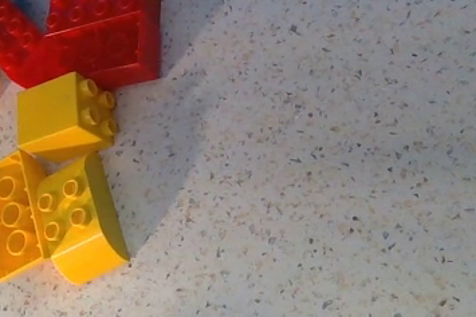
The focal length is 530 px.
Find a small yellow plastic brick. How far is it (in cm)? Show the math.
Pixel: (67, 122)
Endpoints: (17, 133), (114, 101)
Span in the image = sqrt((114 - 17)**2 + (133 - 101)**2) = 102 px
Actual span ~ 5.2 cm
Depth = focal length * actual span / span in the image = 530 * 5.2 / 102 = 27.0 cm
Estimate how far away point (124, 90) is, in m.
0.290
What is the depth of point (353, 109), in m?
0.238
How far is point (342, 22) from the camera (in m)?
0.251
